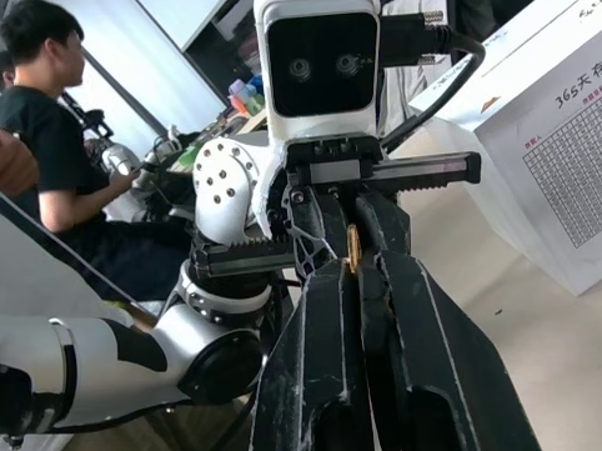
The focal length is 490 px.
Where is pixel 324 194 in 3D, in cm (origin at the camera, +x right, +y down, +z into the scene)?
(0.9, -1.2, 19.1)

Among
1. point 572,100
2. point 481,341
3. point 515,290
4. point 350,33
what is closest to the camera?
point 481,341

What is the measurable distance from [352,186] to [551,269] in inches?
8.33

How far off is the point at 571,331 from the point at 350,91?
23.0 centimetres

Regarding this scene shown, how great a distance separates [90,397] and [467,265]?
1.010ft

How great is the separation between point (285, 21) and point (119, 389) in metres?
0.258

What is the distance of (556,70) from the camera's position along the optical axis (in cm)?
27.6

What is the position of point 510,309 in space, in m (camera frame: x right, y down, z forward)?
(0.154, 0.062, 0.360)

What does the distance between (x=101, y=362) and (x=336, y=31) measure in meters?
0.249

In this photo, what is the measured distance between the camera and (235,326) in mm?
376

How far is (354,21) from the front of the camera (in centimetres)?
18.0

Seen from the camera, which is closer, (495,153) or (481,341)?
(481,341)

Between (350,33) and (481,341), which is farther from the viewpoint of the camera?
(350,33)

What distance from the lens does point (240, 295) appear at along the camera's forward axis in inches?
14.49

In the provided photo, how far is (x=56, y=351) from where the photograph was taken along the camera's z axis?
0.294m

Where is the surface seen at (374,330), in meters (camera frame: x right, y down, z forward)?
(0.011, 0.015, 0.072)

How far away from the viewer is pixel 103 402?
31.6cm

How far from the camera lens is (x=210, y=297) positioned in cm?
36.4

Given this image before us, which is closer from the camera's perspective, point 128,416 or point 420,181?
point 420,181

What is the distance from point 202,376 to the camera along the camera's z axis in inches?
14.15

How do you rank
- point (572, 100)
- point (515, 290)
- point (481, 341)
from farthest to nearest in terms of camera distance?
point (515, 290) > point (572, 100) > point (481, 341)

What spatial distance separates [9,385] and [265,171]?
18.7 centimetres

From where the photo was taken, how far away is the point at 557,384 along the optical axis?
0.290 meters
